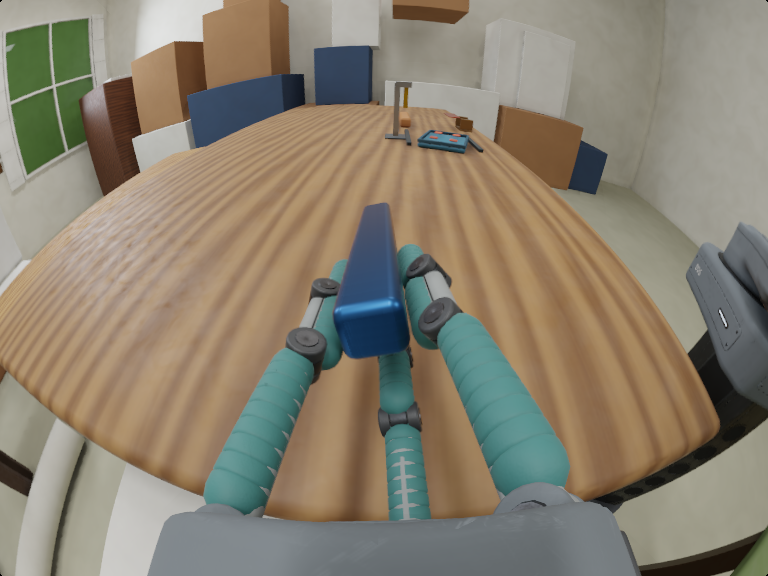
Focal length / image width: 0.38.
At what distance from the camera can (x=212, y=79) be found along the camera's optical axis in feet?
8.253

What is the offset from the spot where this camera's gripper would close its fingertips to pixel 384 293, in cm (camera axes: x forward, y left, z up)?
(-6.7, -0.1, -0.1)

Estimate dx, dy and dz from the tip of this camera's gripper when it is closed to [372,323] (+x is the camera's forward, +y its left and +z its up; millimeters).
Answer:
(-70, 3, -11)

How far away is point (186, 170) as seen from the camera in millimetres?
690

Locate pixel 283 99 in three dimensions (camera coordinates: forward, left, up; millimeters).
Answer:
(2651, 1140, 2137)

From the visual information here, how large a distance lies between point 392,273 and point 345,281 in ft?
0.064

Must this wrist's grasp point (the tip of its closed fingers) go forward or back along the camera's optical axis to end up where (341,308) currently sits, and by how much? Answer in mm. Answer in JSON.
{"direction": "back", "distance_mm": 69}

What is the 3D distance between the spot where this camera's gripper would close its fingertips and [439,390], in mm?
98

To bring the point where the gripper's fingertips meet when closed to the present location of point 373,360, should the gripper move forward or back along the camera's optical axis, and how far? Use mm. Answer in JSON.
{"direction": "forward", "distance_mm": 62}

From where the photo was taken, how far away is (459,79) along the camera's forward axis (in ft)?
10.730

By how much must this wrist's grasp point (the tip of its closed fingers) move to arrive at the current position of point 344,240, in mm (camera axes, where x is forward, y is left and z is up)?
(199, 50, 62)

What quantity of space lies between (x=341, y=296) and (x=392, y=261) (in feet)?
0.109

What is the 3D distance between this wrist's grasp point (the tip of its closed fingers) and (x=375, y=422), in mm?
96

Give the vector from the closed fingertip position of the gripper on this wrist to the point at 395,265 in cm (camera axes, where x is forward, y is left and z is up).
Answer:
(-4.1, -0.6, 1.1)

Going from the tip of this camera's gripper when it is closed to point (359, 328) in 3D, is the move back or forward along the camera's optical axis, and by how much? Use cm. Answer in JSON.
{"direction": "back", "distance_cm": 6.9}

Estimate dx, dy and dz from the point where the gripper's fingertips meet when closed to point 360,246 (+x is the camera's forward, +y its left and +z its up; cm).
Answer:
(-1.3, 1.2, 2.3)

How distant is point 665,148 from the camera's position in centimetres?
284.8

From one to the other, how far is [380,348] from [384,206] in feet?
0.568

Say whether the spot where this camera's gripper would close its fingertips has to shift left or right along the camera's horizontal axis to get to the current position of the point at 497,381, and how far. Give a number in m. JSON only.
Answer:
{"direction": "right", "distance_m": 0.026}

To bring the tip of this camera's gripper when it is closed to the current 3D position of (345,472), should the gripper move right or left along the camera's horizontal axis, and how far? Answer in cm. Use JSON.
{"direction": "left", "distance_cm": 2.4}
